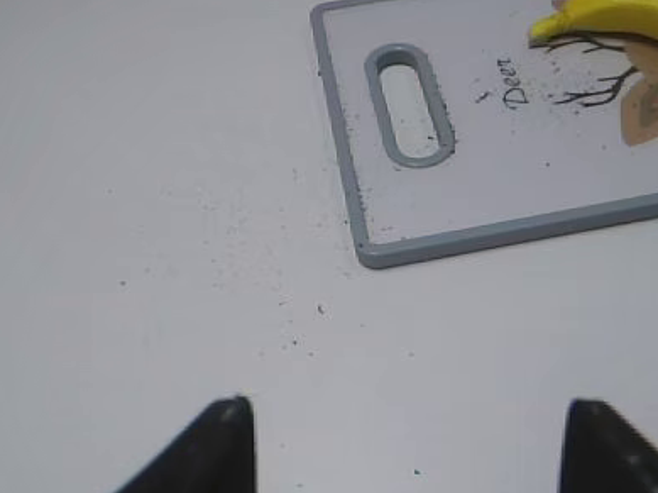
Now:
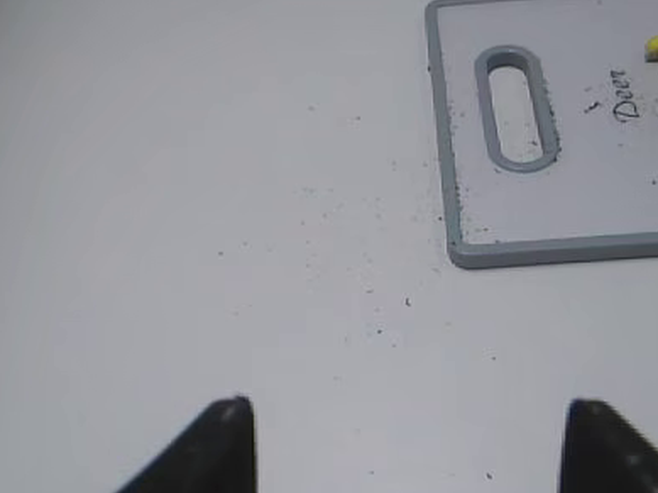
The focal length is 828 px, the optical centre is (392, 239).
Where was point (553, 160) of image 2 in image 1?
[451, 152]
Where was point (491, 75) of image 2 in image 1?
[382, 75]
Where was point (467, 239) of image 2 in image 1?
[374, 240]
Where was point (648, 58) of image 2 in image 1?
[531, 44]
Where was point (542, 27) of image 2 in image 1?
[427, 23]
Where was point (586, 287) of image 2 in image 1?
[494, 273]
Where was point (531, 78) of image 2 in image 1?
[422, 74]
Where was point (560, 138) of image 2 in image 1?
[455, 130]
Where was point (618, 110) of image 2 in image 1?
[507, 98]
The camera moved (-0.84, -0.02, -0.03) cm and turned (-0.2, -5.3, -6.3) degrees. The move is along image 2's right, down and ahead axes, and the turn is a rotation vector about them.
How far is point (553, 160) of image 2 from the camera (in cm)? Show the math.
Same point in image 1: (451, 152)
Lens distortion: small
Corrected for the turn = (451, 152) rotated by (0.2, 5.3, 6.3) degrees = (538, 159)
Shift in x = 538 − 553 = -15 px
Pixels from centre = 538 − 392 = 146 px
Depth = (focal length × move right − pixels from centre × move ahead) ÷ shift = (828 × (-0.84) − 146 × (-0.03)) ÷ (-15) = (-695.52 − (-4.38)) ÷ (-15) = -691.14 ÷ (-15) = 46.1 cm
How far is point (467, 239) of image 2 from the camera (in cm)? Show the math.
Same point in image 1: (374, 240)
Lens distortion: small
Corrected for the turn = (374, 240) rotated by (0.2, 5.3, 6.3) degrees = (451, 239)
Shift in x = 451 − 467 = -16 px
Pixels from centre = 451 − 392 = 59 px
Depth = (focal length × move right − pixels from centre × move ahead) ÷ shift = (828 × (-0.84) − 59 × (-0.03)) ÷ (-16) = (-695.52 − (-1.77)) ÷ (-16) = -693.75 ÷ (-16) = 43.4 cm
